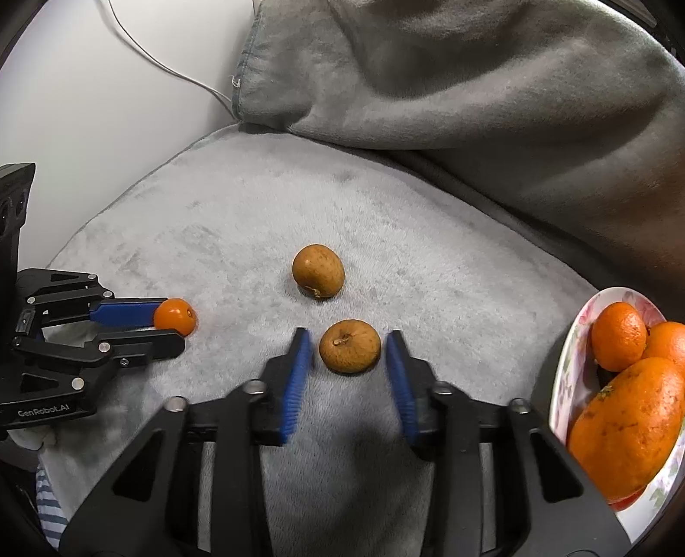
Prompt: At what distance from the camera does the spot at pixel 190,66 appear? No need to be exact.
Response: around 217mm

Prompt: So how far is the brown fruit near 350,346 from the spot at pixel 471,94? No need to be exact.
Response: around 174mm

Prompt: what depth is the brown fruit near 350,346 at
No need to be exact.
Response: around 112mm

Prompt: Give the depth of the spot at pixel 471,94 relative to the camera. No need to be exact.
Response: around 132mm

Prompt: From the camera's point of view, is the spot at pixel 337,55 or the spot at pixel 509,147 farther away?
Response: the spot at pixel 337,55

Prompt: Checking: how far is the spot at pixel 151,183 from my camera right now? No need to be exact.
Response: around 246mm

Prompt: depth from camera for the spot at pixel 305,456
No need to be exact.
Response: around 101mm

